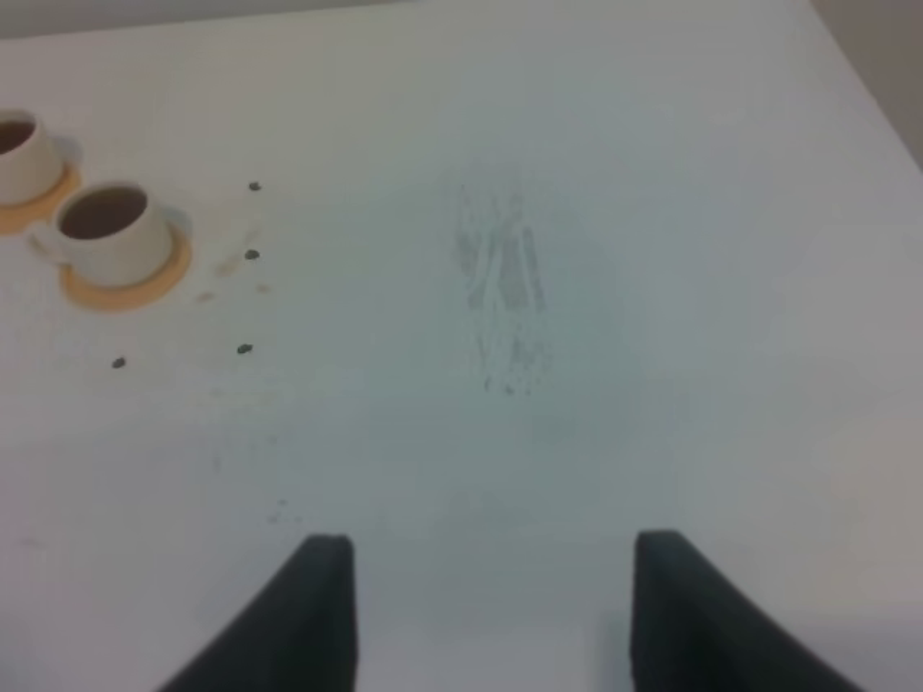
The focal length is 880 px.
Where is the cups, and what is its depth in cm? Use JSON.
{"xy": [114, 231], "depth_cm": 50.5}
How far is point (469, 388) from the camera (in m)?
0.452
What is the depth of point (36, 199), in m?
0.541
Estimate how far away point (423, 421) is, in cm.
43.9
